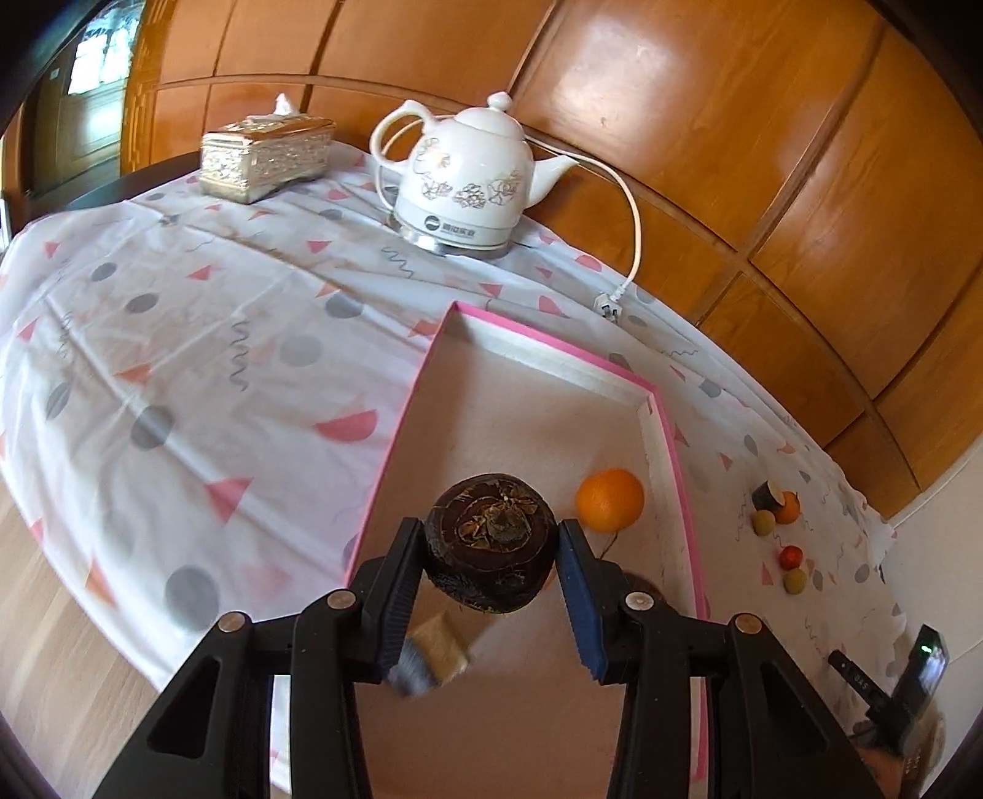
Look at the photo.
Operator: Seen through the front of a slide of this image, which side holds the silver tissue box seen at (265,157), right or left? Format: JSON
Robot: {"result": "left"}
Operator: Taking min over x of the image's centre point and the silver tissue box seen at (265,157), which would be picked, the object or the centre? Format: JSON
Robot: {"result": "the object"}
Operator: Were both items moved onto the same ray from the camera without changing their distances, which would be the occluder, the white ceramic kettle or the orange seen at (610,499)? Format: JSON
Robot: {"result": "the orange"}
